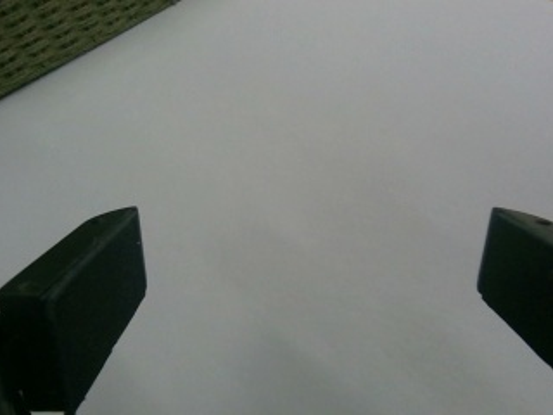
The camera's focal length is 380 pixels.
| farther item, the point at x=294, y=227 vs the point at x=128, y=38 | the point at x=128, y=38 |
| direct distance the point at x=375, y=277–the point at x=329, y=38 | 24.0 cm |
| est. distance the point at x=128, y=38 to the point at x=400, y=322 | 37.1 cm |
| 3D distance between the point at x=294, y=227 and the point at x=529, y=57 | 24.7 cm |
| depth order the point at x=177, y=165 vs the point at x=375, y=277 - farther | the point at x=177, y=165 |
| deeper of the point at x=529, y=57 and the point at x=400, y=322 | the point at x=529, y=57 |
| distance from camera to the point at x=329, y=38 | 34.9 cm |
